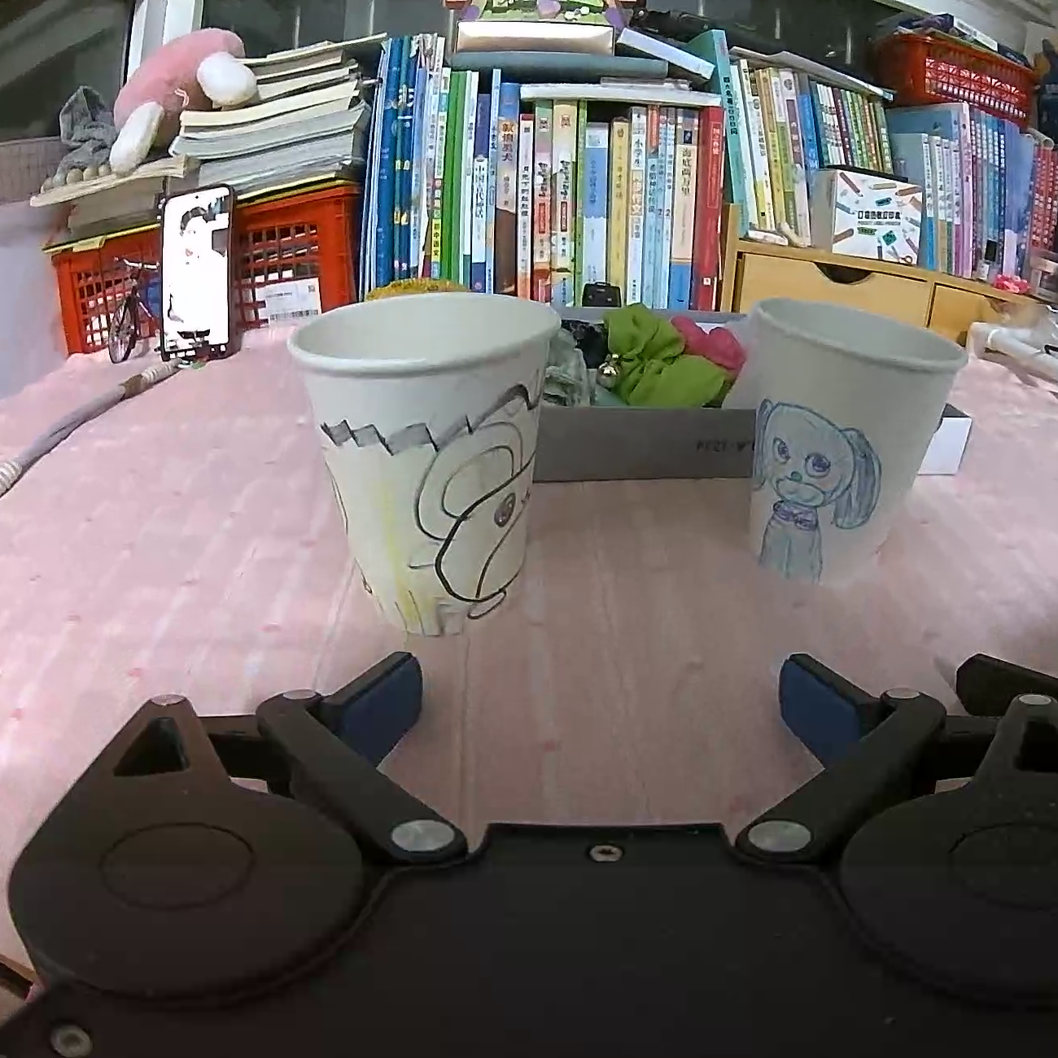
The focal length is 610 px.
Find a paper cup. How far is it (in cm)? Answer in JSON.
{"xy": [426, 456], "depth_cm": 14.5}
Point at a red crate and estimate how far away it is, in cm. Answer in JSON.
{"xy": [282, 252], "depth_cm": 48.8}
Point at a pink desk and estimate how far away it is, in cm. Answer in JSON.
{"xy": [162, 522], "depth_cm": 22.1}
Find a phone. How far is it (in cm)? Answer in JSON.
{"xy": [197, 271], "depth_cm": 43.0}
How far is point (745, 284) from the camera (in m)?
0.582
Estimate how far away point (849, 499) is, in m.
0.190
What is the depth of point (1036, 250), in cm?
60.9
